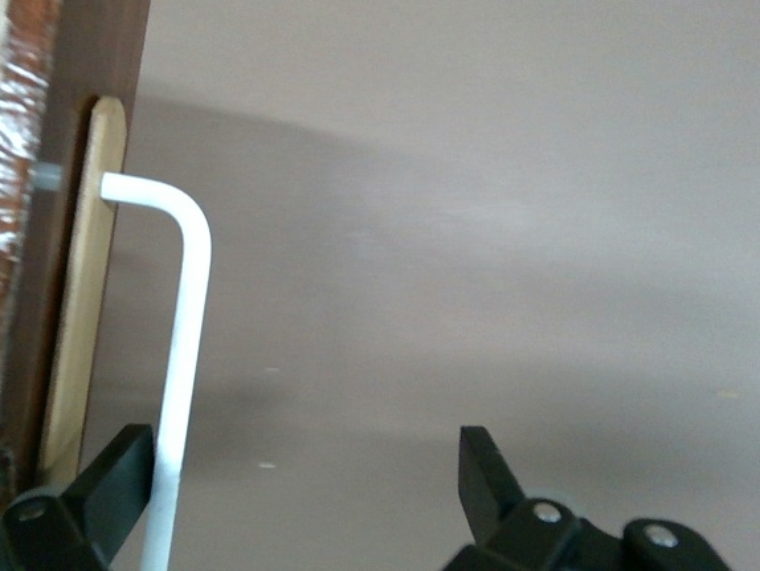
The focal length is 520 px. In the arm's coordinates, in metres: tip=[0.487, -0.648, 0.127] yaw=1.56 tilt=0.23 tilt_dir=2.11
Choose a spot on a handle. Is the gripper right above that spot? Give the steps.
Handle: pixel (184, 334)
Spot straight below the gripper: (278, 374)
Gap right in the picture ≈ -0.034 m
Gap up in the picture ≈ 0.043 m
Picture right, in the arm's axes = (cos(yaw), sin(yaw)) = (cos(1.56), sin(1.56)) = (0.011, 1.000)
Picture up, in the arm's axes = (-sin(yaw), cos(yaw)) = (-1.000, 0.011)
Move = gap right × picture right + gap up × picture up = -0.034 × (0.011, 1.000) + 0.043 × (-1.000, 0.011) = (-0.043, -0.034) m
Goal = tip + move = (0.487, -0.648) + (-0.043, -0.034) = (0.444, -0.682) m
Distance to move = √((-0.043)² + (-0.034)²) = 0.055 m
Lined up (within 0.02 m)? 0.055 ≥ 0.02, so no
